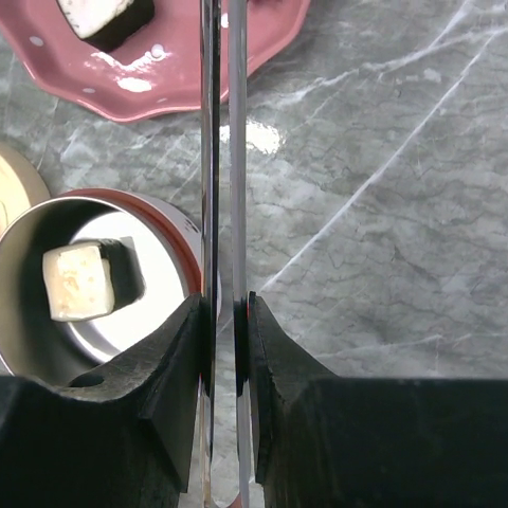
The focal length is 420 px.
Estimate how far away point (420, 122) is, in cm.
21.0
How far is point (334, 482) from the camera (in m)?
0.029
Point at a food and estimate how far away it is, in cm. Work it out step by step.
Location: (91, 277)
Endpoints: (46, 288), (137, 270)
Size in pixels = sqrt((137 - 46)^2 + (288 - 270)^2) = 93 px
Actual size: about 5.1 cm
Depth = focal length * actual size / size in pixels = 420 * 5.1 / 93 = 23.0 cm
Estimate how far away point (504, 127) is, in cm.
20.2
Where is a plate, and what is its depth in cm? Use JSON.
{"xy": [148, 78], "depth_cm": 22.8}
